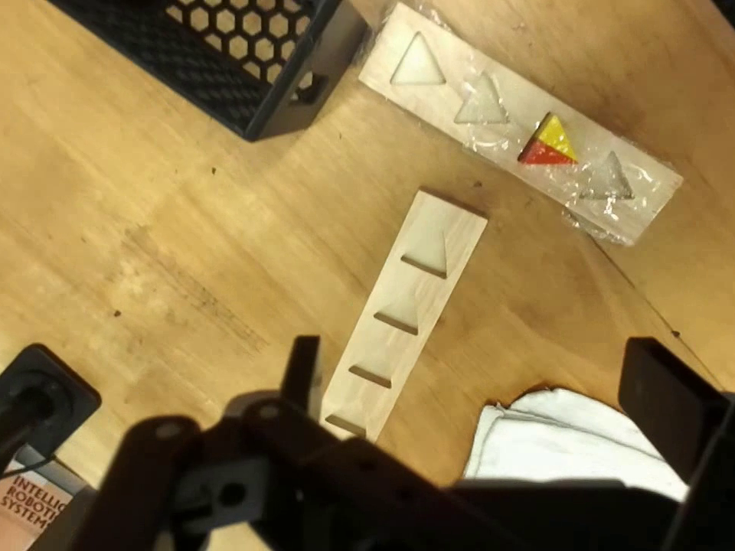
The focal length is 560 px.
Query: Could you estimate how far pixel (103, 145) is from the camera? Measure in centimetres. Number only.
Result: 40.9
Query: Depth reading at pixel (651, 280)? Measure in centimetres. Number only.
Result: 40.1
Query: Please compare pixel (331, 142) and pixel (42, 433) and say which is nearer to the camera.
Result: pixel (331, 142)
Query: camera to pixel (727, 224) distance pls
Measure in centimetres. Number only.
Result: 38.5
Query: Along the viewing direction, how far away is pixel (328, 62)? Measure in centimetres. Number only.
Result: 31.5
Query: Give me the direct distance from pixel (727, 224) to pixel (42, 433). Measure in centimetres. Number only.
Result: 55.4
